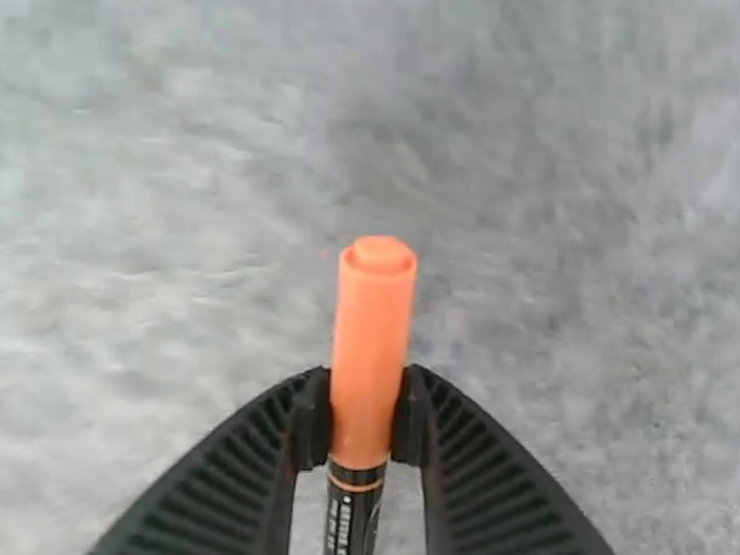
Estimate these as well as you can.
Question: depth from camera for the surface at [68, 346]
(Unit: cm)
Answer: I'd say 18.4 centimeters.

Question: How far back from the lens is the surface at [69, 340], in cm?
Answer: Somewhere near 18.4 centimeters.

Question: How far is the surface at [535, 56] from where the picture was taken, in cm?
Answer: Roughly 16.0 centimeters from the viewpoint.

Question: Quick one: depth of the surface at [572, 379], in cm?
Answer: Roughly 16.6 centimeters.

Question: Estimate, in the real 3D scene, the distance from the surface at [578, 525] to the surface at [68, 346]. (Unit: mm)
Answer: ~149 millimeters

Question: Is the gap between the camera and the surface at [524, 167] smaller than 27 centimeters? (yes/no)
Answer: Yes

